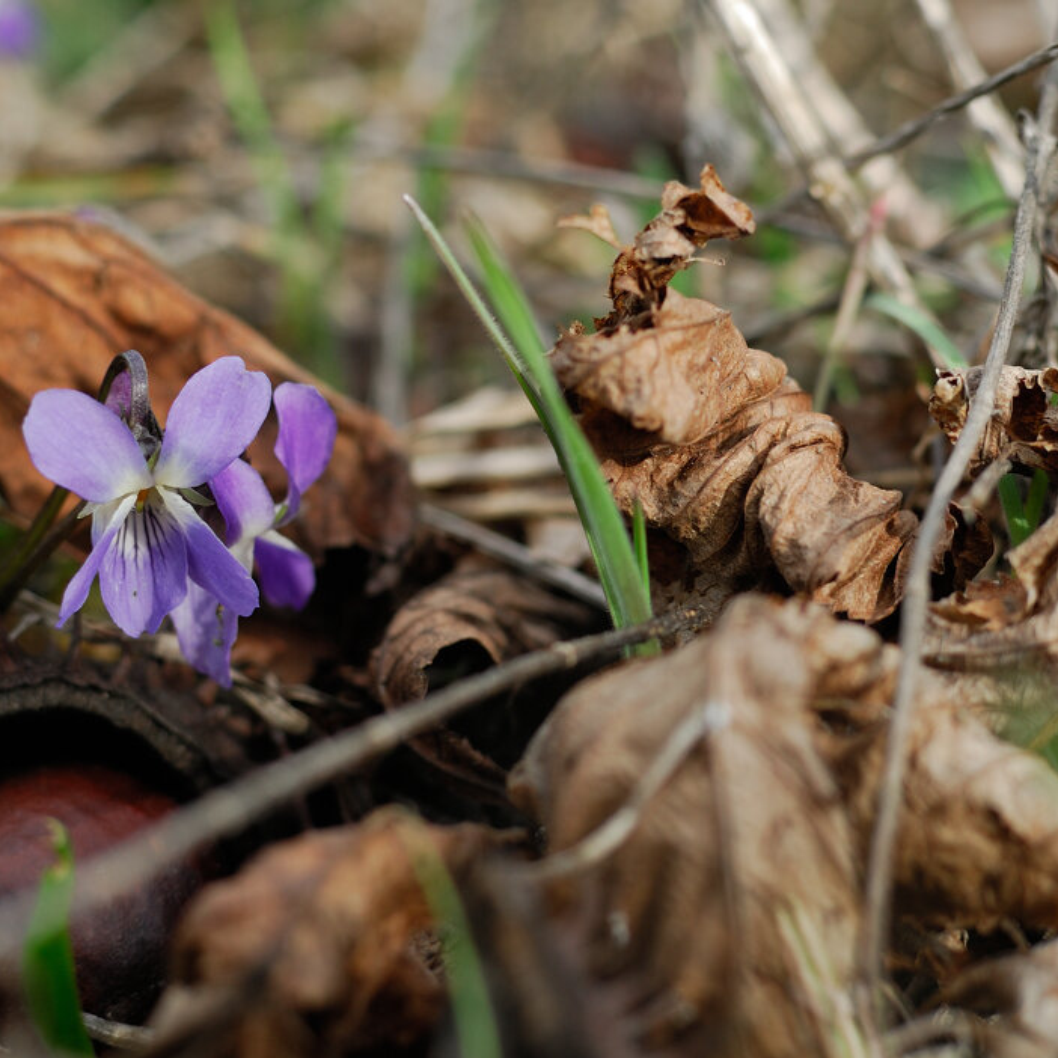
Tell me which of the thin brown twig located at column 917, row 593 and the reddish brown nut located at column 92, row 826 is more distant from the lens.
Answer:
the reddish brown nut
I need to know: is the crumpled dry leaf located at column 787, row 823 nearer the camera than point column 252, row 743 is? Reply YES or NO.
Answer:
YES
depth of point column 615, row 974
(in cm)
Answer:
12.0 cm
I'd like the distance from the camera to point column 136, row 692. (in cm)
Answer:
16.9 cm
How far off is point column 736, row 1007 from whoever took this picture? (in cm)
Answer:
11.7 cm
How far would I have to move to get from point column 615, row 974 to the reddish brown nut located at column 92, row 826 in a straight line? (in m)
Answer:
0.054 m
